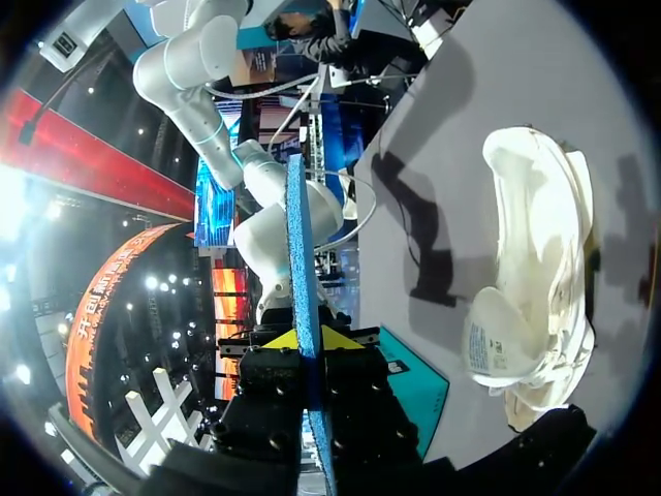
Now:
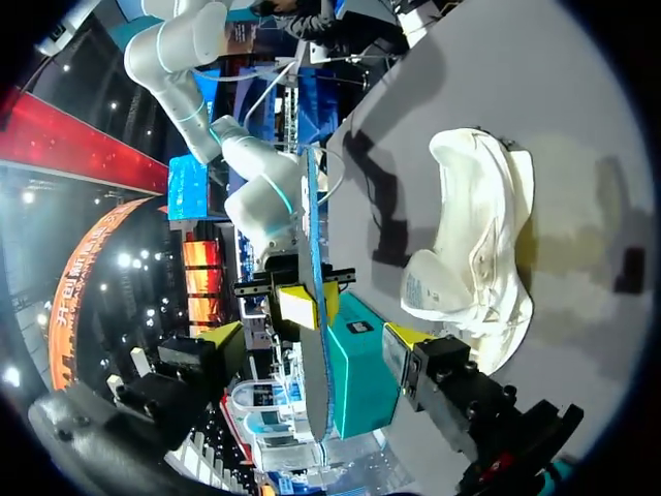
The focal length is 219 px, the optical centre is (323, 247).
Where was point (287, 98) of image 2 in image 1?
[311, 125]
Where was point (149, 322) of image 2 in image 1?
[174, 344]
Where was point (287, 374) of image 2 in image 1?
hidden
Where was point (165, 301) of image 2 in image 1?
[192, 325]
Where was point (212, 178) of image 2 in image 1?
[239, 206]
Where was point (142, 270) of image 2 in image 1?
[169, 293]
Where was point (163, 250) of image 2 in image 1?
[192, 276]
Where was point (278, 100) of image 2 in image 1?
[303, 129]
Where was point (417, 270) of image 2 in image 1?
[480, 315]
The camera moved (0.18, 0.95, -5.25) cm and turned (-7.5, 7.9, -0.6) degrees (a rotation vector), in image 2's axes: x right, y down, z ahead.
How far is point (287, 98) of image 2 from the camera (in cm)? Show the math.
Same point in image 1: (311, 125)
Lens distortion: too large to triangulate
Depth by eye ≈ 214.2 cm
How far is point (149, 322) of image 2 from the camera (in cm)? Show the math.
Same point in image 1: (174, 344)
Lens distortion: too large to triangulate
Depth by eye ≈ 420.5 cm
